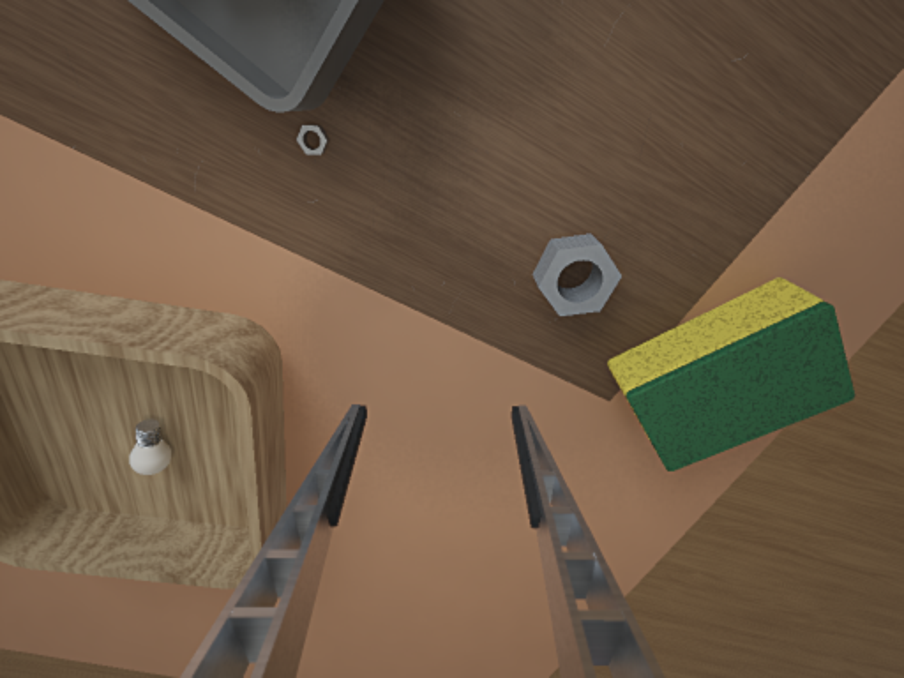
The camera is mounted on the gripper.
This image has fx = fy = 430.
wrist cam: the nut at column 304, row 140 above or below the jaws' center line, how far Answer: Nudge it 6.7 centimetres up.
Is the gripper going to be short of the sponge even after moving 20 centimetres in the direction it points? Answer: no
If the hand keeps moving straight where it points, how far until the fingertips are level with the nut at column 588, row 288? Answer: 12.1 centimetres ahead.
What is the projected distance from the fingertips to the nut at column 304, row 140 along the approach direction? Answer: Looks like 12.7 centimetres.
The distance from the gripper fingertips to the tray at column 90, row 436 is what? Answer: roughly 31.5 centimetres
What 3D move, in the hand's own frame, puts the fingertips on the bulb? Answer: It needs 20.2 centimetres to the left, 12.2 centimetres down and 10.9 centimetres forward.
